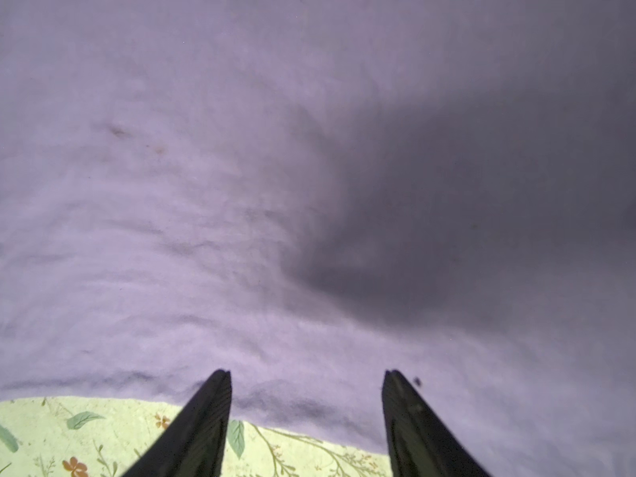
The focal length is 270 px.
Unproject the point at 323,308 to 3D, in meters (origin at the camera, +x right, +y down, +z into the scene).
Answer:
(0.002, 0.034, 0.139)

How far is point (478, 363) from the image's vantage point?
135 mm

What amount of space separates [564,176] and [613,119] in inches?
0.99

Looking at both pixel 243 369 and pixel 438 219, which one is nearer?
pixel 438 219

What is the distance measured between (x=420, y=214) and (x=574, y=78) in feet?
0.250

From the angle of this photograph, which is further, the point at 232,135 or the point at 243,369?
the point at 243,369

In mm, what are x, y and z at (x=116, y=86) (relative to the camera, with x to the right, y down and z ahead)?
(-99, -70, 127)

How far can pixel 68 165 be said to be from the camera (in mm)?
137

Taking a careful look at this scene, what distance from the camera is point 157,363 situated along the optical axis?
15.5 centimetres

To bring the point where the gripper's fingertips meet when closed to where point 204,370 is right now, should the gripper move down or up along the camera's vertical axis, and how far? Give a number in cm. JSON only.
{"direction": "down", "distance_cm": 2.3}

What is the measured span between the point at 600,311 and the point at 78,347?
0.906ft

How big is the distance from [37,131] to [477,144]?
220 millimetres

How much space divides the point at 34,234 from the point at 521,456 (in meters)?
0.284

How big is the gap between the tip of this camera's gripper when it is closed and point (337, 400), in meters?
0.064

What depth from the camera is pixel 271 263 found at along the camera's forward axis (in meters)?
0.137

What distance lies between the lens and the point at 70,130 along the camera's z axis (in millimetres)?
133

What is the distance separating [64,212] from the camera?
0.142 m

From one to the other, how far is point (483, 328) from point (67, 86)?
9.24 inches

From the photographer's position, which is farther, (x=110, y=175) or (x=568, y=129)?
(x=110, y=175)

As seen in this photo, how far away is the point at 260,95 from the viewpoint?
12.2 cm

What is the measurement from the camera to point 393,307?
135 millimetres

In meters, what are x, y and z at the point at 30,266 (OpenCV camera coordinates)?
(-0.169, 0.016, 0.151)

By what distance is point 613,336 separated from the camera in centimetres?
12.6

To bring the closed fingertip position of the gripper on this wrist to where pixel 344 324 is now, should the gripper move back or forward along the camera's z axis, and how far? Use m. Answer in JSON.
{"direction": "forward", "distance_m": 0.044}

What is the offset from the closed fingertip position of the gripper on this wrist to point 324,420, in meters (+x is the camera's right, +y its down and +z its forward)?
(0.008, 0.046, 0.055)
